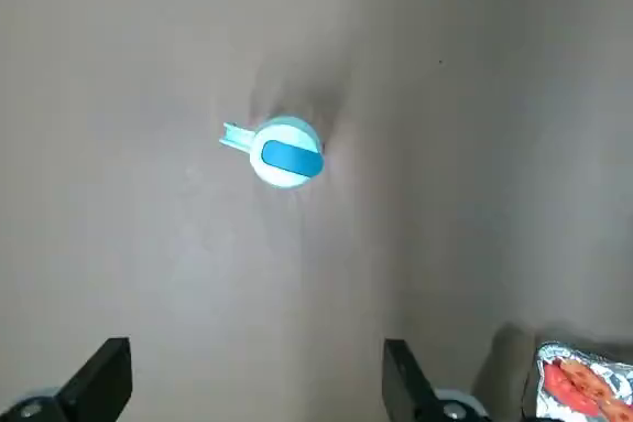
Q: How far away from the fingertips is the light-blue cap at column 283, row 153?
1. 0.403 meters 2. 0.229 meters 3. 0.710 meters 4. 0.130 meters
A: 2
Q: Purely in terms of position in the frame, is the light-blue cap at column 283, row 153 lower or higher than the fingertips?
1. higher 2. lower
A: 1
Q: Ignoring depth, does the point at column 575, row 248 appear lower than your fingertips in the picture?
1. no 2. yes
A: 1
